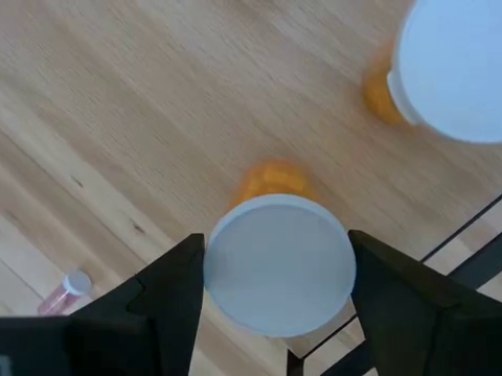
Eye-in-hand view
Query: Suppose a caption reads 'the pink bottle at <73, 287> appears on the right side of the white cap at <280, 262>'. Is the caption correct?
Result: no
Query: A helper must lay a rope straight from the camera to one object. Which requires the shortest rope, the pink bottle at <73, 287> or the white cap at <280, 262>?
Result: the white cap
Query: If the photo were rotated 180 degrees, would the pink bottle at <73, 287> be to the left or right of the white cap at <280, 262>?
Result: right
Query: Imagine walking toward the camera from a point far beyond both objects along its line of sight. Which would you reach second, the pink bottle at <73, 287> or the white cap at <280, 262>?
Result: the white cap
